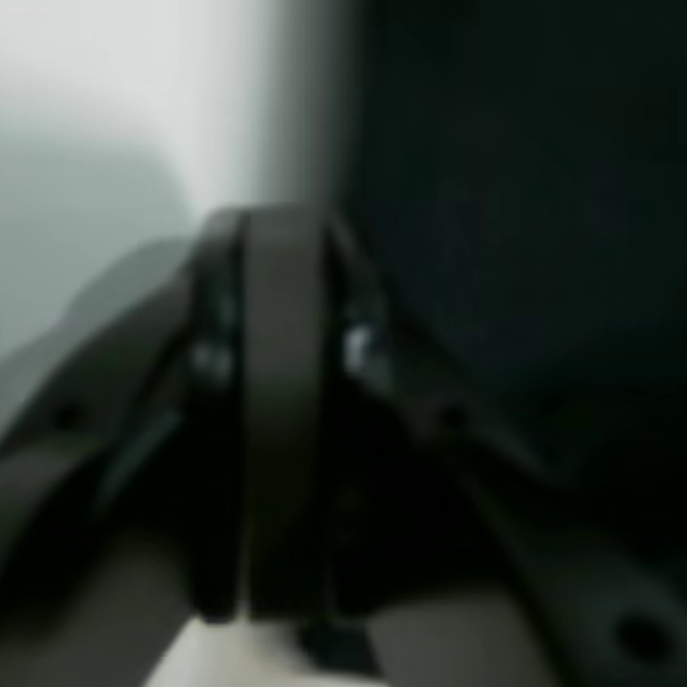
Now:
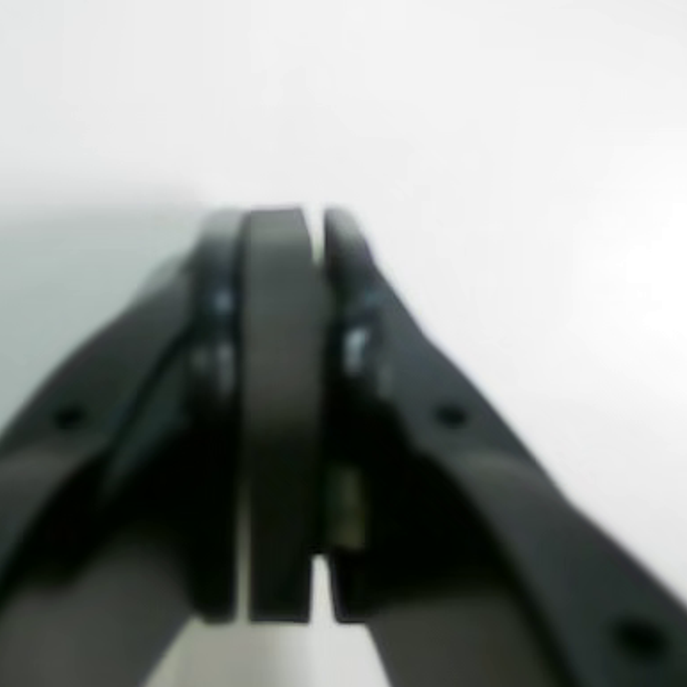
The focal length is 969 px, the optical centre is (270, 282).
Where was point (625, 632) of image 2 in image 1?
on the gripper
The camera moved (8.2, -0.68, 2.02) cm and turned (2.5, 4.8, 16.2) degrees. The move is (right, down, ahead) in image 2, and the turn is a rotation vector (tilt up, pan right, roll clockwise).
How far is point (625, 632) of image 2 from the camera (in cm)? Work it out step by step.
Same point in image 1: it moves with the camera, so can't triangulate
Depth ~ 6.5 cm
